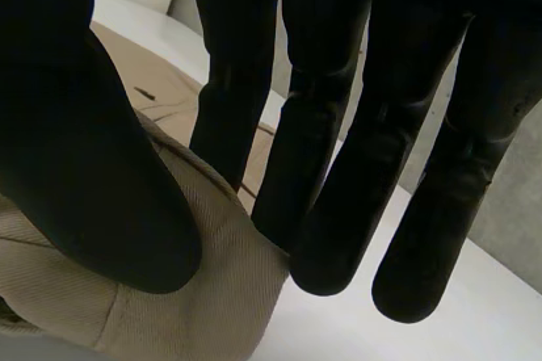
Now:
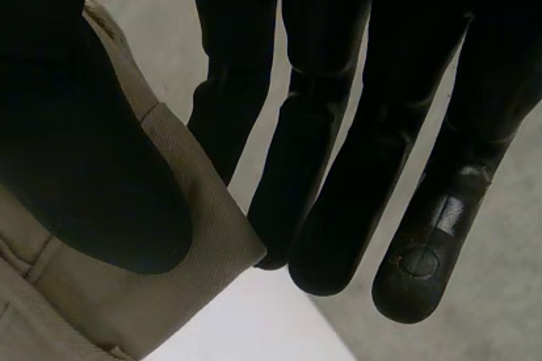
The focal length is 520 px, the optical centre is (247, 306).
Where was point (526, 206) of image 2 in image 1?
out of view
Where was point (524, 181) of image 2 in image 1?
out of view
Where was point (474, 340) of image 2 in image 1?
out of view
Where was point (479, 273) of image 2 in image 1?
out of view
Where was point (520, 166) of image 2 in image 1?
out of view
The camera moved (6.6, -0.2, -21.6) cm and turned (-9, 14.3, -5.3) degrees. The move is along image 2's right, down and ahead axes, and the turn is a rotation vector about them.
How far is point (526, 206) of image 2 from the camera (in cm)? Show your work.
Match in image 1: out of view, so can't triangulate
Depth by eye ≈ 66.2 cm
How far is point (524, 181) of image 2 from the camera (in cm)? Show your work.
Match in image 1: out of view, so can't triangulate
Depth by eye ≈ 65.7 cm
